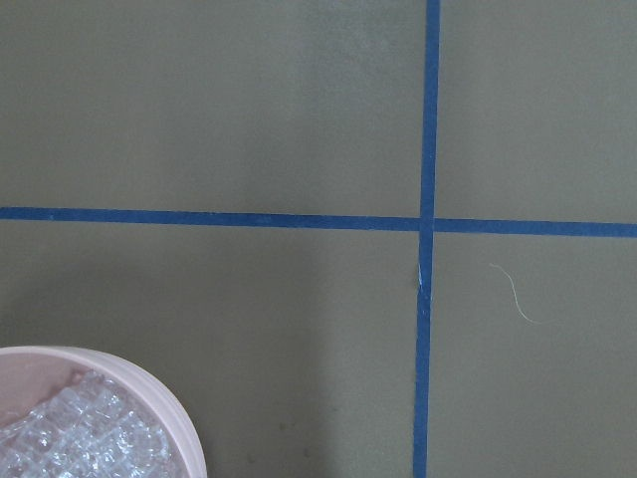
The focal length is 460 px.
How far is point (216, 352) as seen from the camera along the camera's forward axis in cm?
35.2

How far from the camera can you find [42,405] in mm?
335

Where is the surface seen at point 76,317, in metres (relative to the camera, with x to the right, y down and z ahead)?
(-0.191, 0.062, 0.360)

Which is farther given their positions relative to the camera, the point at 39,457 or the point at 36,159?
the point at 36,159

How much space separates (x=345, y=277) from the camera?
0.348 m

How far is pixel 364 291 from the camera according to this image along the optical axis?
347 millimetres

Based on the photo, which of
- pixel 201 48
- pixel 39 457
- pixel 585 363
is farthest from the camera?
pixel 201 48

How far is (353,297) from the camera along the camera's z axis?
1.140 ft

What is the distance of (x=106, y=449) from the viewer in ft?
0.995

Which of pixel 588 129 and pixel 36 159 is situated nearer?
pixel 588 129

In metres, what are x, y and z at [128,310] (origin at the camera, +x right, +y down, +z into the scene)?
(-0.148, 0.056, 0.357)

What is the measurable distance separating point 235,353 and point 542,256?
0.241m

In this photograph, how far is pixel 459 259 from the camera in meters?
0.343

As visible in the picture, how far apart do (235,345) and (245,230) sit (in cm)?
8.8

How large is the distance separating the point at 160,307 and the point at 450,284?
0.221 m

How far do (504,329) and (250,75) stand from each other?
27.2cm

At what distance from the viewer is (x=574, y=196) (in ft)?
1.114

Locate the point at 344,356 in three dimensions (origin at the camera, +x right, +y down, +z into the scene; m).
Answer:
(0.019, 0.089, 0.346)

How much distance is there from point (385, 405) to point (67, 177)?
30.4 cm

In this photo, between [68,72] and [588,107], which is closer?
[588,107]

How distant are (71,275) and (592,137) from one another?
0.411 metres

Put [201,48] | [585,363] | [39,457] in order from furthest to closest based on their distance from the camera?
[201,48] > [585,363] > [39,457]

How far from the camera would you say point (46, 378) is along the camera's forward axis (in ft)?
1.090
